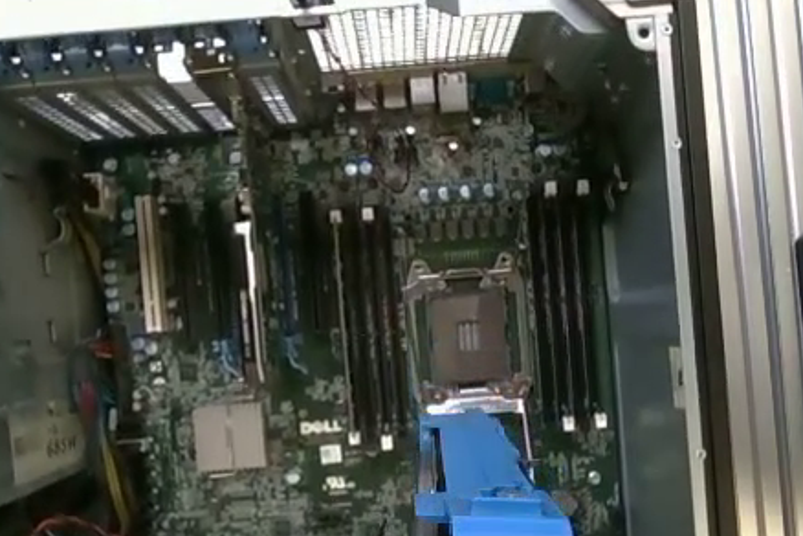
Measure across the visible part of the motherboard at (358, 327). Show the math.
Physical size ≈ 31.6 cm
Edges: (118, 339), (607, 315)
Size in pixels = √((607 - 118)² + (339 - 315)²) = 490 px
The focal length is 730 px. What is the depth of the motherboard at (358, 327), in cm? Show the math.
Depth = focal length · physical size / size in pixels = 730 · 31.6 / 490 = 47.1 cm
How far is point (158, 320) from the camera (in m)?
0.46
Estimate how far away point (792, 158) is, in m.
0.50
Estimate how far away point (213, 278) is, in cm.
46.8
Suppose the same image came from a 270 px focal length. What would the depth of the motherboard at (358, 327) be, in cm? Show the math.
Depth = focal length · physical size / size in pixels = 270 · 31.6 / 490 = 17.4 cm
